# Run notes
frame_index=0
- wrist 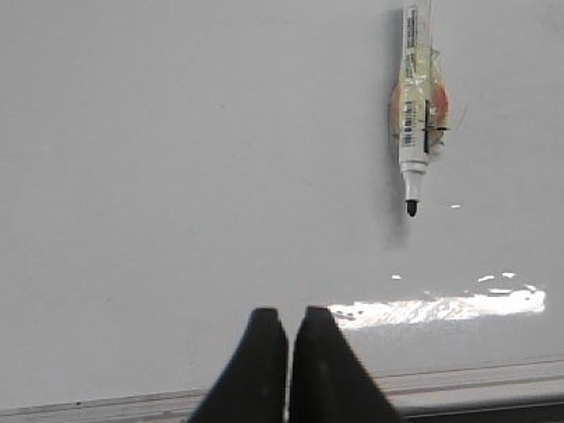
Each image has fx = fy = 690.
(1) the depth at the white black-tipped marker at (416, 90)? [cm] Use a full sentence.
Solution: The white black-tipped marker at (416, 90) lies at roughly 34.0 cm from the camera.
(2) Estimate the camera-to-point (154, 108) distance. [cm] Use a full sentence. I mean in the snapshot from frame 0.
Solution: Point (154, 108) lies at roughly 36.5 cm from the camera.
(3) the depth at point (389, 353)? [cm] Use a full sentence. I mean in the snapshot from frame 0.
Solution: Along the camera's viewing axis, point (389, 353) is 33.8 cm out.
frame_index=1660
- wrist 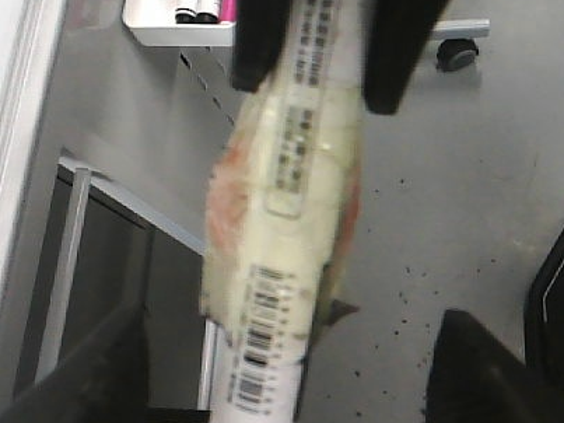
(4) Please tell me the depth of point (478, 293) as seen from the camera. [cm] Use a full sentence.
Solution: Along the camera's viewing axis, point (478, 293) is 104.1 cm out.
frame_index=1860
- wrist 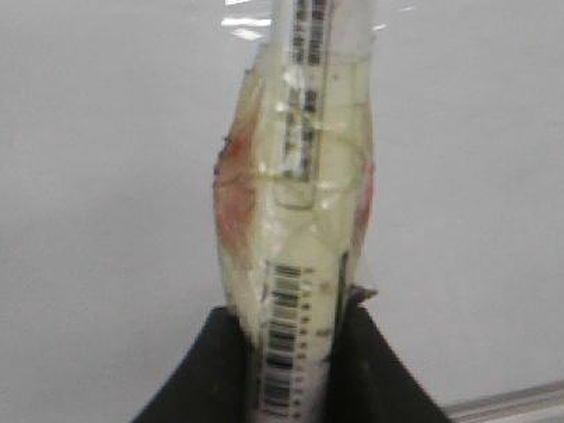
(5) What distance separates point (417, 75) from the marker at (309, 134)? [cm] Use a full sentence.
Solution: A straight line from point (417, 75) to the marker at (309, 134) would be 14.5 cm long.
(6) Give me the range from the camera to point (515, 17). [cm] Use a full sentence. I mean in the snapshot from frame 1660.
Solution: The range from the camera to point (515, 17) is 115.3 cm.
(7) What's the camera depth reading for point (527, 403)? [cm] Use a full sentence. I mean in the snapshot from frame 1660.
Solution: Measured from the camera, point (527, 403) is 8.7 cm away.
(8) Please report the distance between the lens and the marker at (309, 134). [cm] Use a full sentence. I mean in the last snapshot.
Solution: The marker at (309, 134) has a depth from the camera of 9.4 cm.
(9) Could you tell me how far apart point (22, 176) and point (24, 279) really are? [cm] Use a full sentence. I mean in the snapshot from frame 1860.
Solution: Point (22, 176) and point (24, 279) are 3.3 cm apart.
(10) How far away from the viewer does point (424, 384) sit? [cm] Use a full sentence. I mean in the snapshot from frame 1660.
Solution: Measured from the camera, point (424, 384) is 102.3 cm away.
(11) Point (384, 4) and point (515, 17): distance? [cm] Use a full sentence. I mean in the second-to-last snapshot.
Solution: The Euclidean distance from point (384, 4) to point (515, 17) measures 116.1 cm.
